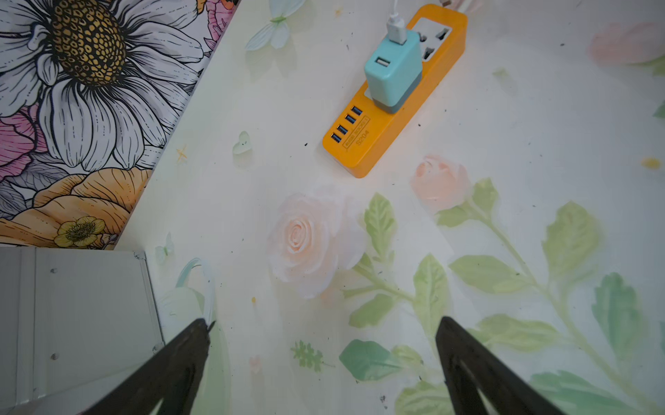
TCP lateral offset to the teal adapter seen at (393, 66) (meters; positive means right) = +0.050
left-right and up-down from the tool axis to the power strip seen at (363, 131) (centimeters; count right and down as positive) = +3.6, -4.2
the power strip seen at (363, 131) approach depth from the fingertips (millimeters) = 164
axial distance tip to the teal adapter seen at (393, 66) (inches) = 5.2
